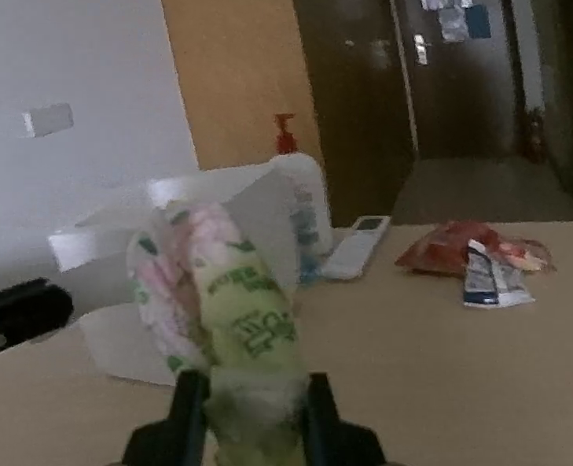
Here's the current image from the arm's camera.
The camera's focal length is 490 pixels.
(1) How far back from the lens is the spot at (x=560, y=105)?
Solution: The image puts the spot at (x=560, y=105) at a depth of 2.83 m.
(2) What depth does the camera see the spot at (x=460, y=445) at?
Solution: Seen from the camera, the spot at (x=460, y=445) lies at a depth of 0.29 m.
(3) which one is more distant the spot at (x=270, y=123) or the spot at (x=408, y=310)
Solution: As for the spot at (x=270, y=123) and the spot at (x=408, y=310), the farther away is the spot at (x=270, y=123).
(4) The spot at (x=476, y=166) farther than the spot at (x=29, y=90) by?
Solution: The spot at (x=476, y=166) sits deeper in the scene than the spot at (x=29, y=90), by 2.46 m.
